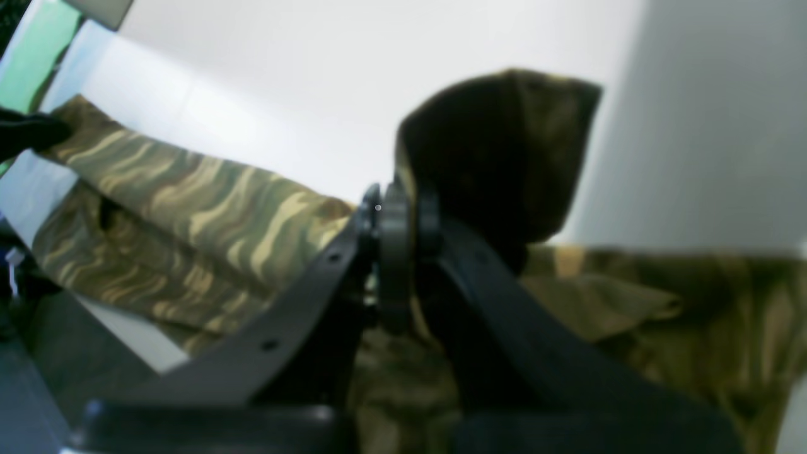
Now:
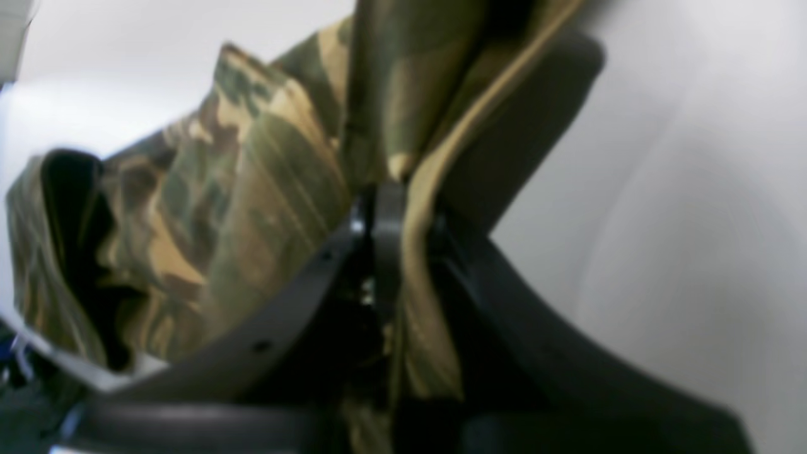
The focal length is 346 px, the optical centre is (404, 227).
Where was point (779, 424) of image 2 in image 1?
out of view
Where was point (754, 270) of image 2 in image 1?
out of view
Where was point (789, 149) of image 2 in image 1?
out of view
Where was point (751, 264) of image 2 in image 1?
out of view
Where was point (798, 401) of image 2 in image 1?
out of view
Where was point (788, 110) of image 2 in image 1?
out of view
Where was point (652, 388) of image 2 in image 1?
on the gripper
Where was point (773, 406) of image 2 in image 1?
out of view
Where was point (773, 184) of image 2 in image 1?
out of view
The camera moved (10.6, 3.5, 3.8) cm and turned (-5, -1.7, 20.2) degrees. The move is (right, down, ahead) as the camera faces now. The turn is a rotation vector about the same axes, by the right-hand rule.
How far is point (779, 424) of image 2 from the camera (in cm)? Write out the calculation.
In image 1: out of view, so can't triangulate
Estimated depth ≈ 9.7 cm
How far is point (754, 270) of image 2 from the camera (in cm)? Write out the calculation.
In image 1: out of view, so can't triangulate
Estimated depth ≈ 9.9 cm
